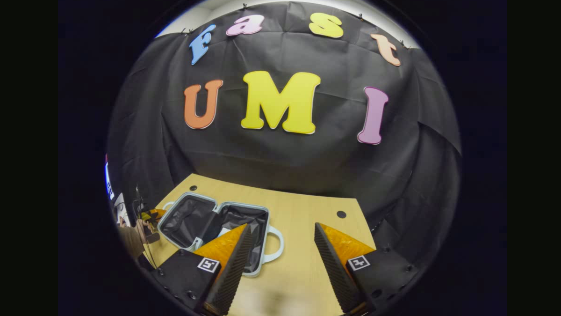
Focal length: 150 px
Estimate the distance from the camera to pixel x=390, y=112. 62.4 cm.
distance pixel x=244, y=277 and pixel x=182, y=89 117.1 cm.
Roughly how far is pixel x=235, y=129 from pixel x=276, y=115 in the actual scene? 23.6 cm.
Does pixel x=235, y=129 sit beyond the 40 cm mark from the camera? Yes.
If you stretched a string from pixel x=390, y=112 straight to pixel x=226, y=150, how long would it be? 93.8 cm.
